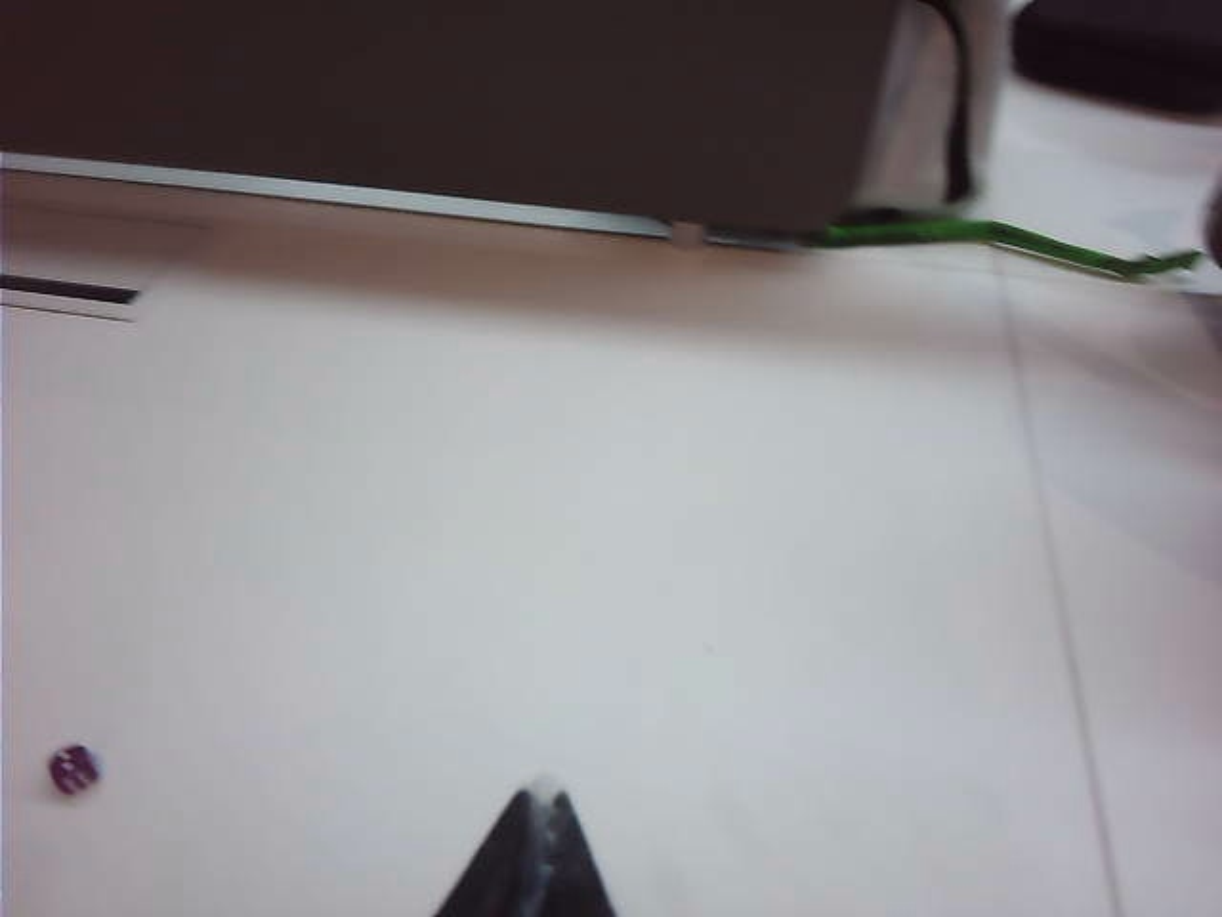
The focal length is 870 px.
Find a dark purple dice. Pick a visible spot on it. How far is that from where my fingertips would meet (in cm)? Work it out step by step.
Where the fingertips would meet: at (540, 794), depth: about 9.6 cm
Dark purple dice: at (73, 765), depth: about 30.5 cm
Ahead = object depth - fingertip depth = 30.5 - 9.6 = 20.9 cm
Right of the fingertips: about -18.3 cm
Down from the fingertips: about 7.1 cm
Distance = sqrt(ahead^2 + right^2 + down^2) = sqrt(20.9^2 + (-18.3)^2 + 7.1^2) = 28.7 cm
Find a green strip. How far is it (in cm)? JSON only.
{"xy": [930, 230], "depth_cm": 57.9}
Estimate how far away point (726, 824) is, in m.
0.303
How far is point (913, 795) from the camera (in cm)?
31.1
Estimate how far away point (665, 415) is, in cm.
45.7
